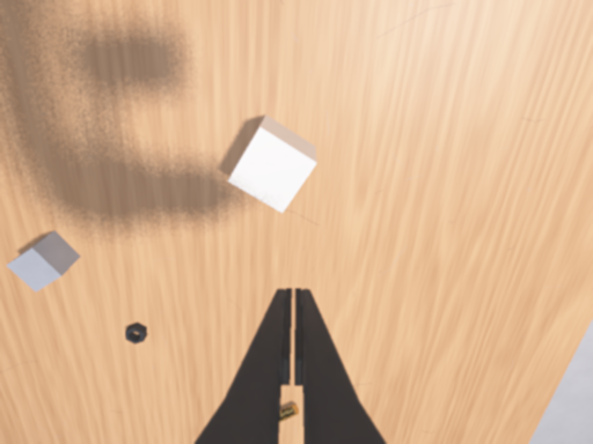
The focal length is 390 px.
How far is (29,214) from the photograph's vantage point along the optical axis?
0.299m

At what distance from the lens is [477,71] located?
24.8 centimetres

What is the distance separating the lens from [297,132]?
0.877 feet

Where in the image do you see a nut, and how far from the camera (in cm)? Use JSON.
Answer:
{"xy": [133, 335], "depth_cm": 34.5}

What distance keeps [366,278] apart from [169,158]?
178 millimetres

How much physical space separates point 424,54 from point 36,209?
0.980 feet

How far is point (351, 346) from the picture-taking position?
0.350m

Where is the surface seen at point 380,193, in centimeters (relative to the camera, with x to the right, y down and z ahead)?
(6.1, -2.1, 28.6)

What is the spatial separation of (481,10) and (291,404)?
361mm

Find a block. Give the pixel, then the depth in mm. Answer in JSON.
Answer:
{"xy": [44, 261], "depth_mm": 284}

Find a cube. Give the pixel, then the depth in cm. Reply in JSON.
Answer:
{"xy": [273, 164], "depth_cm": 23.6}

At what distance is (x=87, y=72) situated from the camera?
0.829ft

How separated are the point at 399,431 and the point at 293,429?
0.108 meters

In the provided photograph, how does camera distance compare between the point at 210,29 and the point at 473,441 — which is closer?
the point at 210,29

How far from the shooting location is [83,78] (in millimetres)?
254

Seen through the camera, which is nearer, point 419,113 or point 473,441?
point 419,113

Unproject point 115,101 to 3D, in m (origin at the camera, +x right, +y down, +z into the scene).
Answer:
(-0.121, -0.081, 0.260)

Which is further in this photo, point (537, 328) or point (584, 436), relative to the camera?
point (584, 436)

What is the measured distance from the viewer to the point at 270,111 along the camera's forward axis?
0.261 m

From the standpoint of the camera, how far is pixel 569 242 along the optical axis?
0.300 metres
